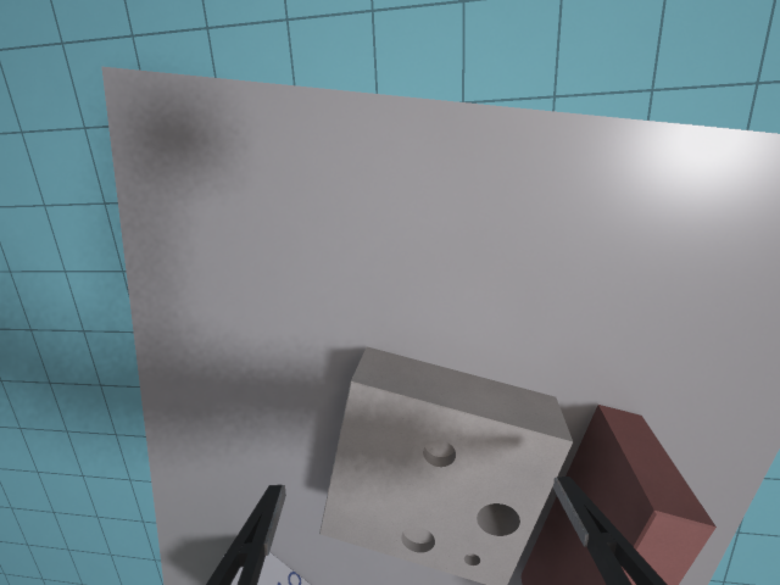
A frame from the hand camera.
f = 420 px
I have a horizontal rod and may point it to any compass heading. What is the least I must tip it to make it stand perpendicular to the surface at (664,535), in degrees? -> 90 deg
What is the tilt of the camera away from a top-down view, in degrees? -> 21 deg
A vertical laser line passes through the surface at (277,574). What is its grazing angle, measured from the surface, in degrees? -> 0 deg
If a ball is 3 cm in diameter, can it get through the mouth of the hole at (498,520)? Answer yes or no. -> No
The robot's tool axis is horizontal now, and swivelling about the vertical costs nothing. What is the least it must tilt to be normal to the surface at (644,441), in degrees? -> 0 deg
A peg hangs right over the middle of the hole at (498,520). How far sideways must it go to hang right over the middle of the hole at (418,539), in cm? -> 4 cm
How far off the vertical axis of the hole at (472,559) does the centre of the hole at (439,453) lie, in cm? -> 6 cm
